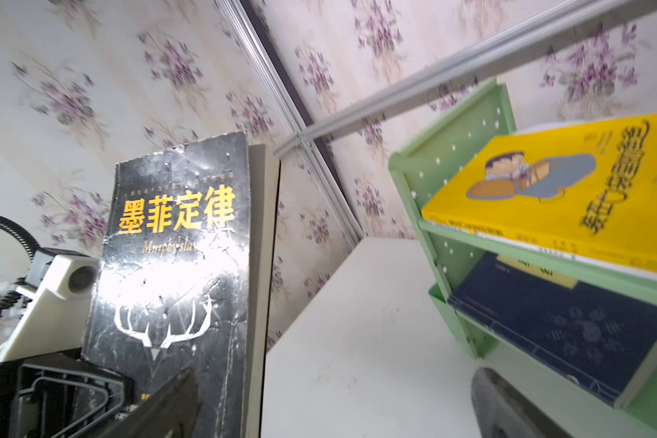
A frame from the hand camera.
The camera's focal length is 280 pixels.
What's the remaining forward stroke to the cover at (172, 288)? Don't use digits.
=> ninety-nine millimetres
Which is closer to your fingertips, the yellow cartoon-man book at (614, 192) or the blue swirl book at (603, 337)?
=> the yellow cartoon-man book
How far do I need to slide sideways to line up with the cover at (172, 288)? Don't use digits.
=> left: one hundred twelve millimetres
